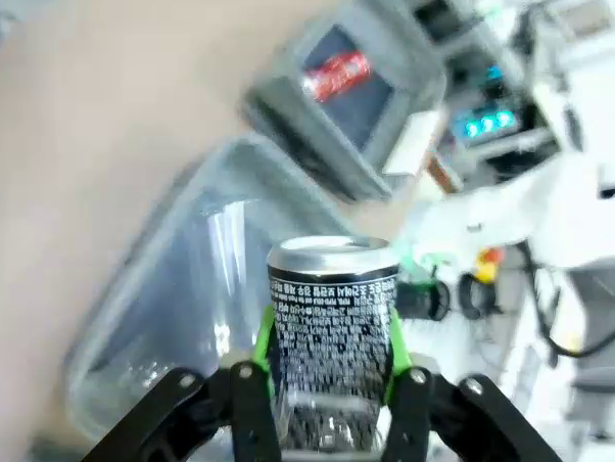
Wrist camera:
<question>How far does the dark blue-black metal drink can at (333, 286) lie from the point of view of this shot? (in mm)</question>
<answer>approx. 118 mm</answer>
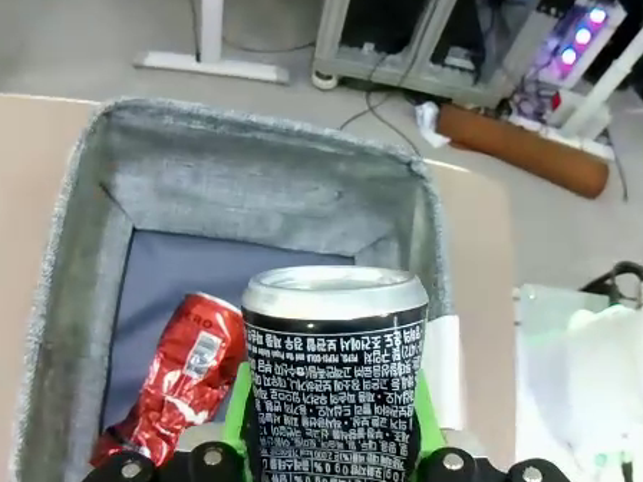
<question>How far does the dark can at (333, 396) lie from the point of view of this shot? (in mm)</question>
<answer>approx. 121 mm</answer>
